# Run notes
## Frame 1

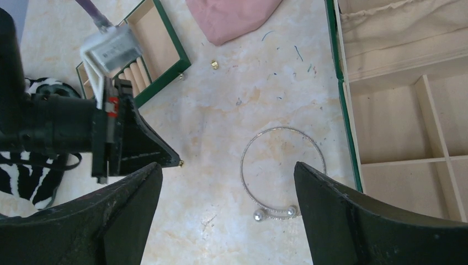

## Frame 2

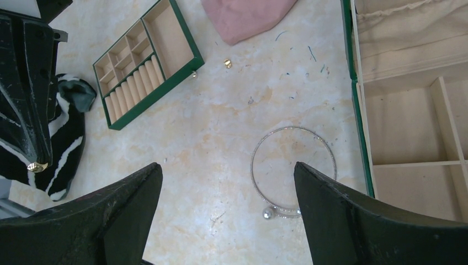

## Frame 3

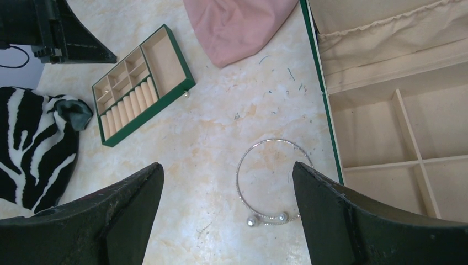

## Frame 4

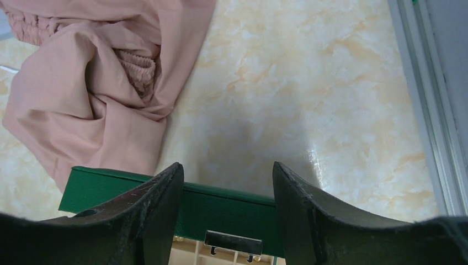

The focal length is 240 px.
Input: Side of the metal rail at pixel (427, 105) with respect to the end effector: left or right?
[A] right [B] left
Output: [A]
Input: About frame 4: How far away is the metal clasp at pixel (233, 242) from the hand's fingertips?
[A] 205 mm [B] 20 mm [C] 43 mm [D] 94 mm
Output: [C]
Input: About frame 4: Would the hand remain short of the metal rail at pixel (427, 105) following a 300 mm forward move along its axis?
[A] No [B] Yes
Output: [A]
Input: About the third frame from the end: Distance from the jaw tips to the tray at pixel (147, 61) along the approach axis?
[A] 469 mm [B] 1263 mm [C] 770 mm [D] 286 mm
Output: [D]
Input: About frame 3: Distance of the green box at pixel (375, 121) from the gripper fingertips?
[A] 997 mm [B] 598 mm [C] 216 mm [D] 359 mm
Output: [C]
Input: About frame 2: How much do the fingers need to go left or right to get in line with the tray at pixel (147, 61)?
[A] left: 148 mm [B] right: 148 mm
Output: [A]
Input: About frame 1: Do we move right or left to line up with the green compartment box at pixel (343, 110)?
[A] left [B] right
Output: [B]
